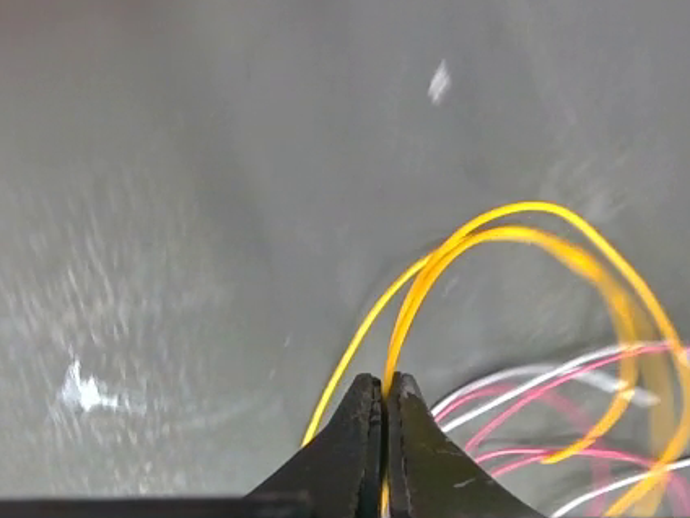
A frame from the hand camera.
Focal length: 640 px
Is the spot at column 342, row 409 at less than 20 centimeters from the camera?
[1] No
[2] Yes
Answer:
[2]
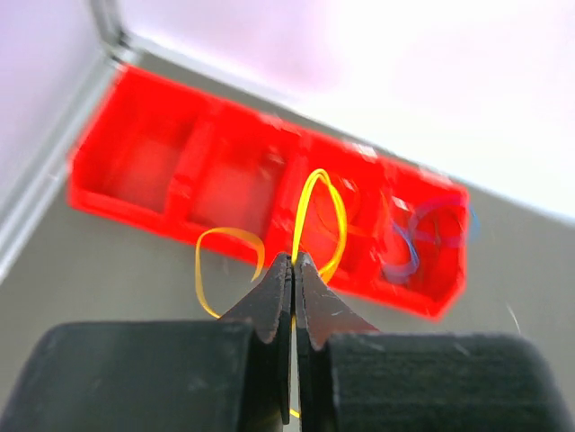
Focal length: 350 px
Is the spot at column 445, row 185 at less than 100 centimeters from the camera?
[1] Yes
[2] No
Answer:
[1]
